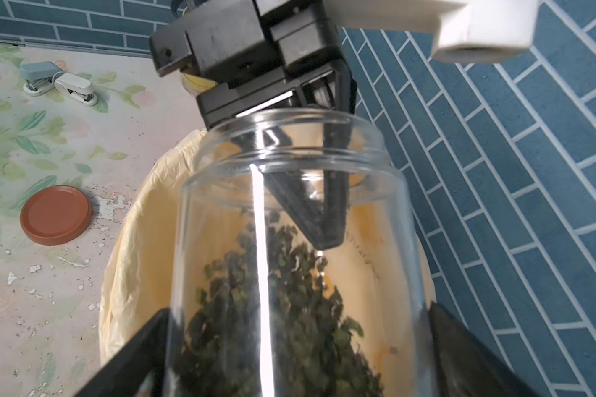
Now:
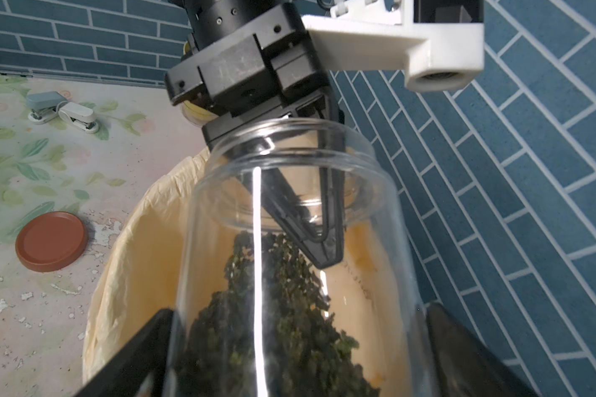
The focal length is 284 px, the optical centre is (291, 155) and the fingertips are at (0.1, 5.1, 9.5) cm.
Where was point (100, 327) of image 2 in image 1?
[114, 302]
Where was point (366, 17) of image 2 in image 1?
out of view
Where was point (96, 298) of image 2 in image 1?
[109, 273]
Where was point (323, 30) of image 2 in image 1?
out of view
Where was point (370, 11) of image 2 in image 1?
out of view
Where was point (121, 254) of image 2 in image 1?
[131, 230]
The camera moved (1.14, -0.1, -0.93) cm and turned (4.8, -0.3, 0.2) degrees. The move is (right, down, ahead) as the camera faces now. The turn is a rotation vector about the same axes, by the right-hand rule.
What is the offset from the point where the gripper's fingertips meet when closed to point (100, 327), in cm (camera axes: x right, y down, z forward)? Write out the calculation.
Same point in image 1: (114, 302)
Lens distortion: small
Corrected for the turn = (114, 302) rotated by (-4.8, 0.3, -0.2) degrees = (108, 334)
Disparity in x = 108 − 100 = 8 px, too small to triangulate
Estimated depth ≈ 17.1 cm
Right of the camera ≈ -11.6 cm
Down from the camera ≈ 9.7 cm
From the fingertips = (right, down, depth) − fingertips = (-11.6, 9.7, 17.1) − (0.1, 5.1, 9.5) = (-11.7, 4.6, 7.6) cm
Would the fingertips close on that exact spot? no
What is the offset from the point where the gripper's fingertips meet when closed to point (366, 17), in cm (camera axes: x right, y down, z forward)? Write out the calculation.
Same point in image 1: out of view, so can't triangulate
Estimated depth ≈ 13.8 cm
Right of the camera ≈ 3.6 cm
Down from the camera ≈ -6.3 cm
From the fingertips = (right, down, depth) − fingertips = (3.6, -6.3, 13.8) − (0.1, 5.1, 9.5) = (3.5, -11.4, 4.3) cm
Would the fingertips close on that exact spot? no
